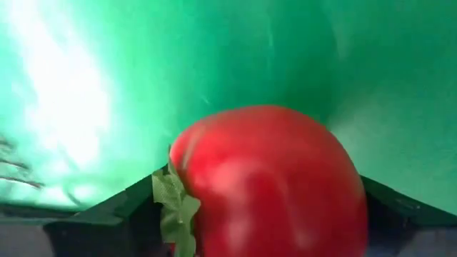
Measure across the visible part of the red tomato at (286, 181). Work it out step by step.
Real size ≈ 5.5 cm
Opposite edges: (183, 181), (360, 181)
Size in pixels = 360 − 183 = 177 px
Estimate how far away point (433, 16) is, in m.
0.082
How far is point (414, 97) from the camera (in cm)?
10.0
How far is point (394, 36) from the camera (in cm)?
8.8
